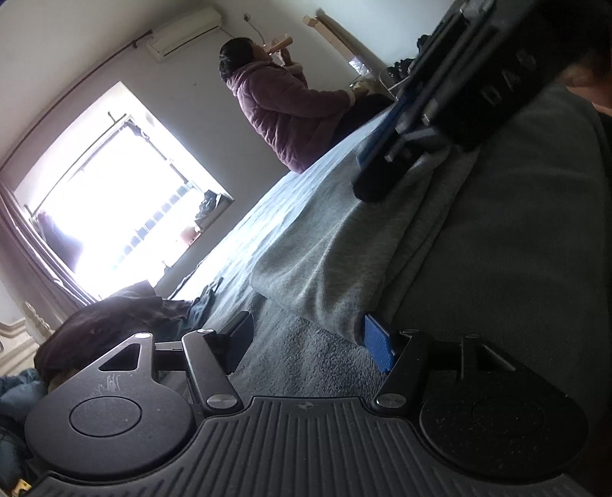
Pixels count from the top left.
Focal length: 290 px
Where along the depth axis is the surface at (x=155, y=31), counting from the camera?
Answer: Close to 1.993 meters.
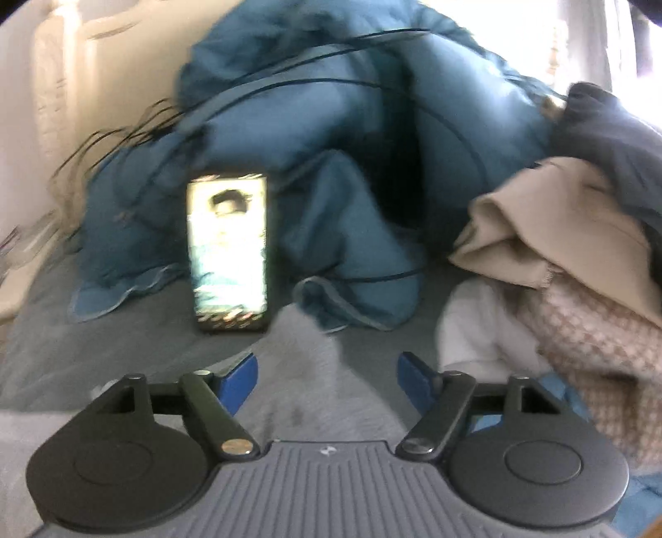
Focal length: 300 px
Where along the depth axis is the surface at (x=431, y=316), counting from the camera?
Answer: Close to 0.308 meters.
